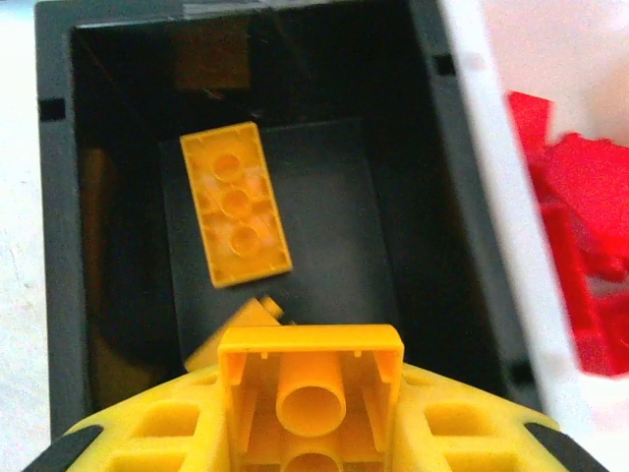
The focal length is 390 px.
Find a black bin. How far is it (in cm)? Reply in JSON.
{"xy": [348, 88], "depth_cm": 16.0}
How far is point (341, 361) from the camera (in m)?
0.071
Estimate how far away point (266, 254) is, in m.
0.152
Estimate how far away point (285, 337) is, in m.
0.067
